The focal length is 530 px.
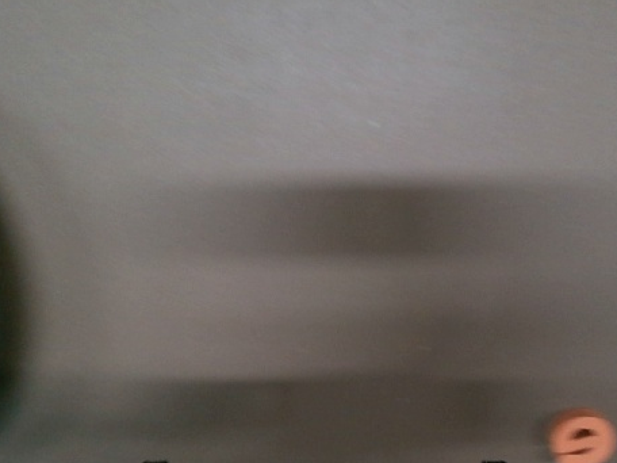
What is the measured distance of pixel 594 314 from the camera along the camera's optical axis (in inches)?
7.96

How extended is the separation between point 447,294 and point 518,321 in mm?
32

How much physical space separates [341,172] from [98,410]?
14.8 centimetres

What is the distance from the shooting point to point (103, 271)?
0.718ft

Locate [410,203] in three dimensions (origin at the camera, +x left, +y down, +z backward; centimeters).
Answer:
(-4.0, -1.1, -20.2)

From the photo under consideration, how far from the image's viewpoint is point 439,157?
0.198m

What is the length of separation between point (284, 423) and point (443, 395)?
0.069m

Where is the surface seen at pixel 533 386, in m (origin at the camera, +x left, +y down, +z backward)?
(-0.096, 0.066, -0.210)

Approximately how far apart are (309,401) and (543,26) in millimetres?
173

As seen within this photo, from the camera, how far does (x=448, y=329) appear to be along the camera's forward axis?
0.209 m

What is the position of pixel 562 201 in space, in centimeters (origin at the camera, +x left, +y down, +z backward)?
(-9.8, -1.2, -19.6)

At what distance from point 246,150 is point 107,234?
0.065 meters

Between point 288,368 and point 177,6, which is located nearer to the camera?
point 177,6

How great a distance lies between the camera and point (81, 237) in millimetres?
217

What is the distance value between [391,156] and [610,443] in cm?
15.2

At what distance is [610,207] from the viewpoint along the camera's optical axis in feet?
0.637

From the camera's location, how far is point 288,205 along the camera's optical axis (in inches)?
8.16

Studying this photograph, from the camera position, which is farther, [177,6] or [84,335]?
[84,335]

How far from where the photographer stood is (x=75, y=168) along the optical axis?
21.2 centimetres

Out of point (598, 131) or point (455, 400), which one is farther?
point (455, 400)

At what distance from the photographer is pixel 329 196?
8.08 inches
